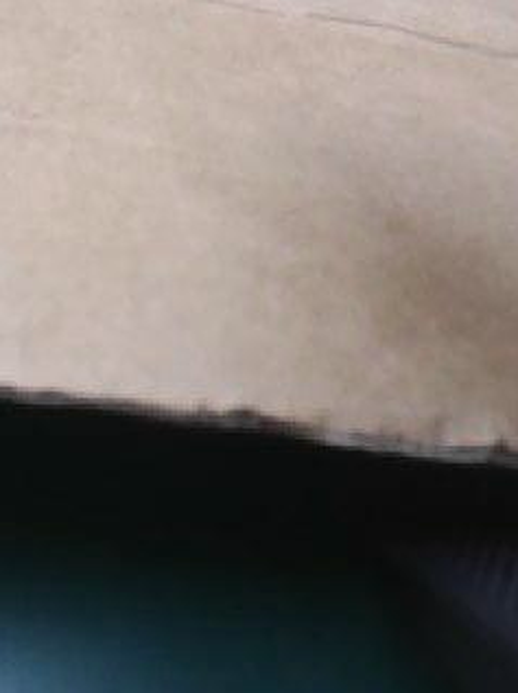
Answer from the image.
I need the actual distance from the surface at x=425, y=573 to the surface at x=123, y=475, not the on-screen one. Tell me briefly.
~3.5 cm

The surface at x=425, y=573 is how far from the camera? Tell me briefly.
10.6 cm.

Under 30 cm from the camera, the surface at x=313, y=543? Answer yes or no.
yes

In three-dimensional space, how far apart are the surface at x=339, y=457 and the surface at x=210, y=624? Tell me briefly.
Straight line: 2.7 cm.

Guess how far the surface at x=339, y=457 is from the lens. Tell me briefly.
Approximately 13.3 cm.

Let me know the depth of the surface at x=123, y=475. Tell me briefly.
About 12.2 cm from the camera.

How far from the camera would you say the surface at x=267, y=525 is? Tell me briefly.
The surface at x=267, y=525 sits about 12.5 cm away.

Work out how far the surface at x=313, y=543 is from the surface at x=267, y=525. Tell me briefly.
I get 0.5 cm.

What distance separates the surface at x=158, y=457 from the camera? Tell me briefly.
It's about 12.5 cm away.

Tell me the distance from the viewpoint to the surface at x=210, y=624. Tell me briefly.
I'd estimate 11.7 cm.

